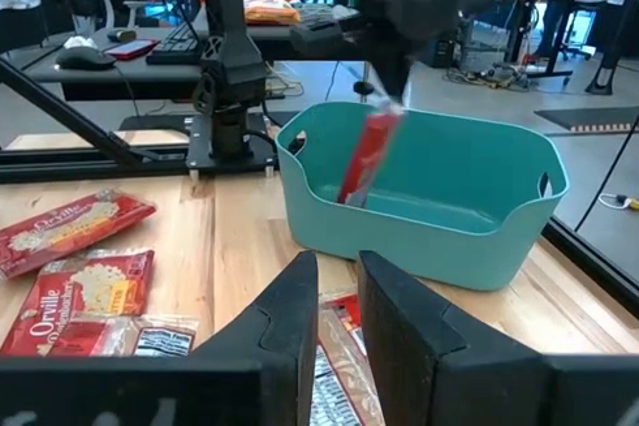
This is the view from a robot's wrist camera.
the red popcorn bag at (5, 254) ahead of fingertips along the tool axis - 267 mm
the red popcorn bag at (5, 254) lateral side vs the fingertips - left
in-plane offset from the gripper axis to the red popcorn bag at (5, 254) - 301 mm left, 144 mm down
